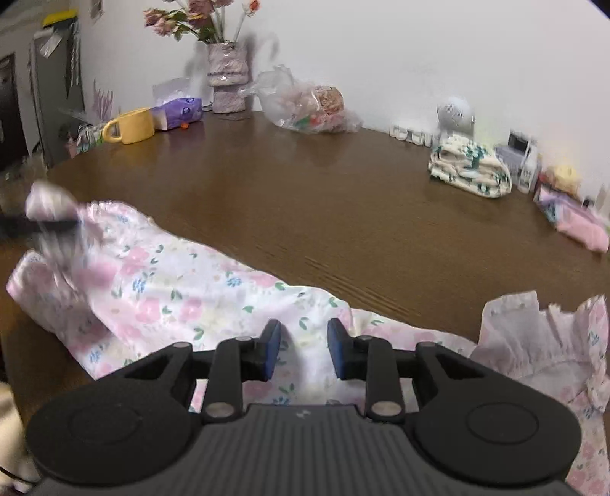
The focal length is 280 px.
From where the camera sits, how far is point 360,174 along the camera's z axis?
401 mm

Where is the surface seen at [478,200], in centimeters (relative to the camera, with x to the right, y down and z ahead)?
(25.8, -8.8, 36.5)

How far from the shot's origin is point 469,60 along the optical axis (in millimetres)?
433

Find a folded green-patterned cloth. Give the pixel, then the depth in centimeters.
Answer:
(471, 166), 38.1 centimeters

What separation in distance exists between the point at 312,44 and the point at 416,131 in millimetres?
387

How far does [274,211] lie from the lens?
0.311 metres

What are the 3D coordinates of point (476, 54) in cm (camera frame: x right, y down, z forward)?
(37.0, -44.6, 41.5)

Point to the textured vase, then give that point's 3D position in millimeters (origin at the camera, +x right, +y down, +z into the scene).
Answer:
(228, 78), at (-242, -562, 730)

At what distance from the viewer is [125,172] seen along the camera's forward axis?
422mm

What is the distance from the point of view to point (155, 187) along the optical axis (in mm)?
363

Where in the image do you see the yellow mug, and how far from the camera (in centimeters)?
(131,126), 56.9 centimeters

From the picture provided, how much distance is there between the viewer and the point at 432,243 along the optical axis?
27.4cm

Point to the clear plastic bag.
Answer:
(305,105)

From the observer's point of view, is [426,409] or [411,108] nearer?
[426,409]

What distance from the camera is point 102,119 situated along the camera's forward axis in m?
1.657

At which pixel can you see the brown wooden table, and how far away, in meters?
(305, 198), 0.337 meters

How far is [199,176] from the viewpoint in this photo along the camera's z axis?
0.390m

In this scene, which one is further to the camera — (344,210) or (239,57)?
(239,57)

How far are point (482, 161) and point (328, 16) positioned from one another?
56.7cm

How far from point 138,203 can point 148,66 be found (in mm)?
1332

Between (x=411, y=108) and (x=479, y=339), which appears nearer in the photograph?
(x=479, y=339)

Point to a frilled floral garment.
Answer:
(183, 282)

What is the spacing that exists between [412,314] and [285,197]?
20.8 centimetres
